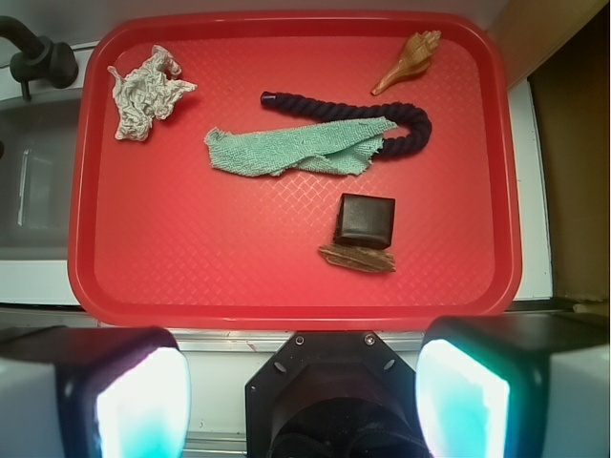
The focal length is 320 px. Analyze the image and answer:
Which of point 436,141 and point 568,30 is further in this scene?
point 436,141

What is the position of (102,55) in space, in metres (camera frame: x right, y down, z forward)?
(-0.202, -0.192, 0.320)

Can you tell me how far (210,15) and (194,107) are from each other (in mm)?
104

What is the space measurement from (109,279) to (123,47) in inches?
9.97

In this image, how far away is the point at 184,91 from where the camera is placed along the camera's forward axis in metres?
0.301

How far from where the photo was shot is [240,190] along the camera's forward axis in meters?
0.310

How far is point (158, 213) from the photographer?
0.310 metres

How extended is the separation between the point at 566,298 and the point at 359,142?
0.832 feet

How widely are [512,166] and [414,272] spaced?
0.451ft

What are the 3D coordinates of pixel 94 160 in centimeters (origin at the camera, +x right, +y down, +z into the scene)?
(-20.0, -7.4, 31.2)

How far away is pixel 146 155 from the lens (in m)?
0.316

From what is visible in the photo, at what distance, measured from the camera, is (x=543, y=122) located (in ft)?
0.994

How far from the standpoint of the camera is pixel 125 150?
31.8 cm

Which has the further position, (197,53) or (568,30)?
(197,53)

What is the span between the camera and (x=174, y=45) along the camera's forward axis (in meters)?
0.334

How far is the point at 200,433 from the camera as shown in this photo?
29.2cm

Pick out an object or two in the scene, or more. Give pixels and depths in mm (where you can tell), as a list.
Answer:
- dark rope [417,122]
- red tray [285,278]: 300 mm
